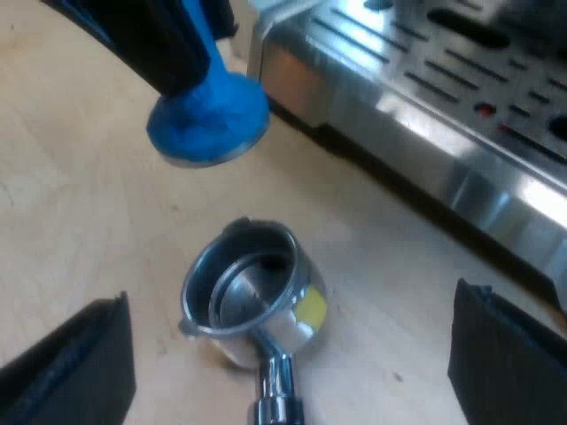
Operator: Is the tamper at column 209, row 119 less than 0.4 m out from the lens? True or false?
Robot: True
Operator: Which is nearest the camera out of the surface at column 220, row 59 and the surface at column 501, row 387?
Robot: surface at column 501, row 387
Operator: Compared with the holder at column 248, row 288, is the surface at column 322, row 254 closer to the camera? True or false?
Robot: False
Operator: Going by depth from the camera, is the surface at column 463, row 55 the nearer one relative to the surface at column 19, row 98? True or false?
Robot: True
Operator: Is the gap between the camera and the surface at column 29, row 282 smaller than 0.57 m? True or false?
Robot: True
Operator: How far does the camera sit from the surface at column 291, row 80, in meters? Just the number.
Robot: 0.330
